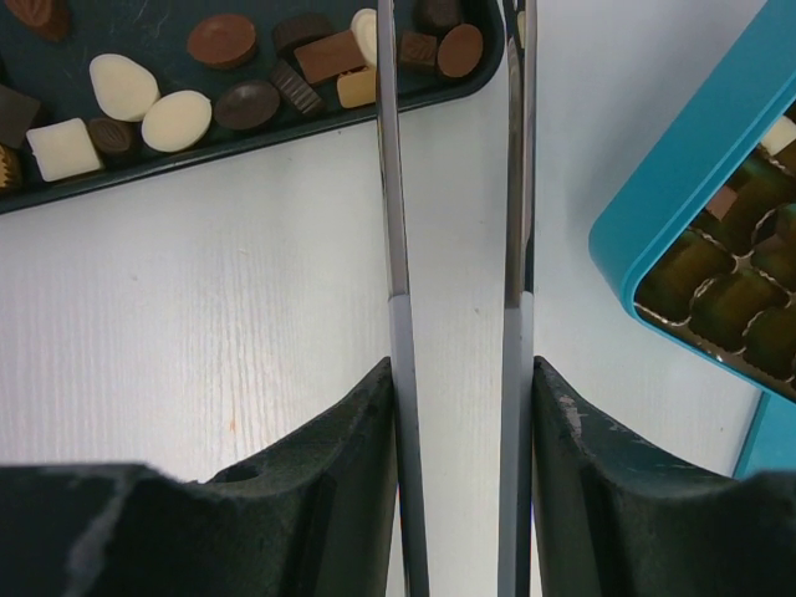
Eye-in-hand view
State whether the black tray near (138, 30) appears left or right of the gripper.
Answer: My answer: left.
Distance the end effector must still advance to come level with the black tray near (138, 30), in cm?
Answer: Close to 22.7 cm.
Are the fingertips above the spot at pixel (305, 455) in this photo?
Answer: Yes.
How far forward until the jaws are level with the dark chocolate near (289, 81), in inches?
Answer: 8.0 in more.
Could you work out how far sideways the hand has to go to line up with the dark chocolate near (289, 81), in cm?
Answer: 9.8 cm left or so.
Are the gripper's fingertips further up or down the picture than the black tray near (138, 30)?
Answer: The gripper's fingertips are further down in the picture.
